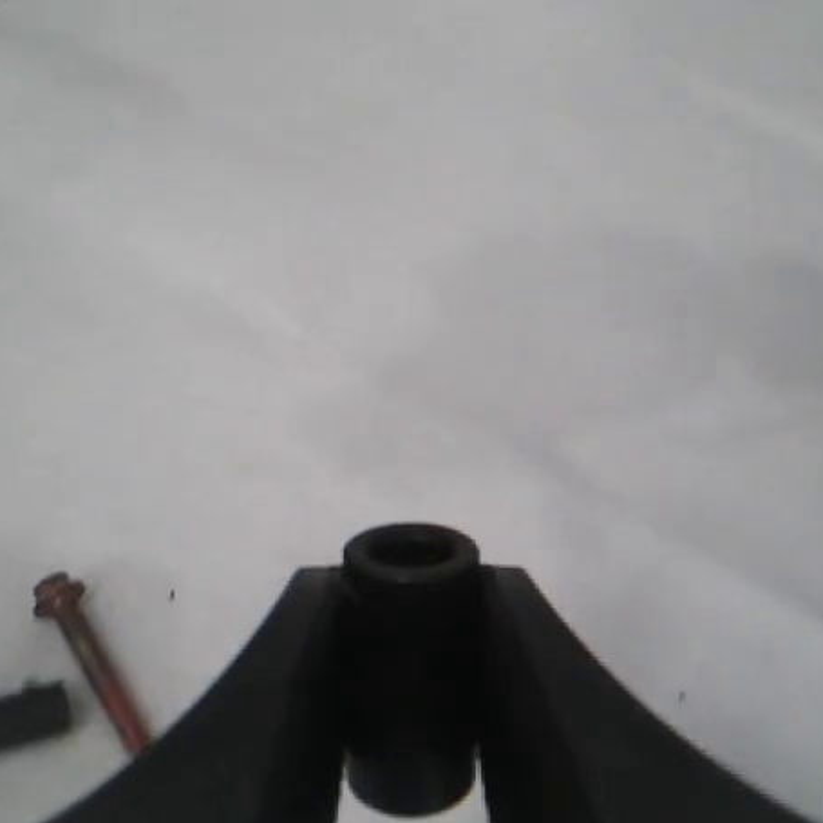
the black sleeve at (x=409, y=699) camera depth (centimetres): 10
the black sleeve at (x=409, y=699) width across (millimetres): 15
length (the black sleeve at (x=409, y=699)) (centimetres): 3
